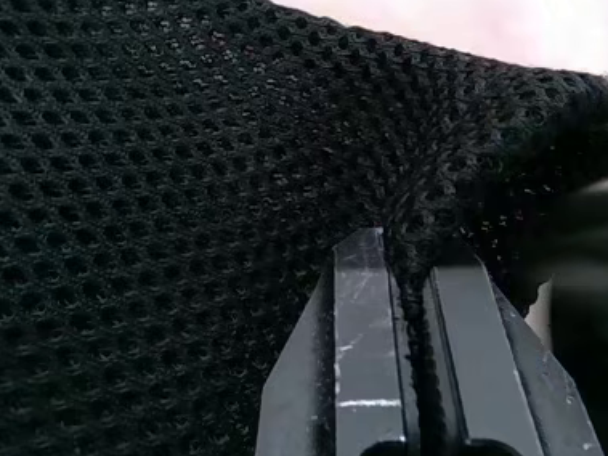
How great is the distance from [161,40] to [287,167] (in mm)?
30

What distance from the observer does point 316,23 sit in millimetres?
118

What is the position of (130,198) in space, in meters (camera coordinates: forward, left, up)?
(0.098, 0.026, 0.005)

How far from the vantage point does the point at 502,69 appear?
10.6 cm

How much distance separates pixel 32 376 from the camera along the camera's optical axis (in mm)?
85

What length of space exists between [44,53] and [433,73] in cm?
6.6

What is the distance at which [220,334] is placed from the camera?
98 mm

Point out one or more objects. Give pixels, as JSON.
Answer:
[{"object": "mesh", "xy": [56, 214]}]

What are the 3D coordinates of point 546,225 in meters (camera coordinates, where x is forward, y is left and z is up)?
(0.101, -0.039, 0.000)

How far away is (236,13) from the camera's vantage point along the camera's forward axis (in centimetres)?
11.4

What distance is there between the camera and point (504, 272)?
4.02 inches

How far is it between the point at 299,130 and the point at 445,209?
4.0 cm

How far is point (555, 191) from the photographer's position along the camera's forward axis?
0.333ft

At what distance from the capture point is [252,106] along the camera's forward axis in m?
0.109

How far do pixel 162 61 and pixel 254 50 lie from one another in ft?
0.053
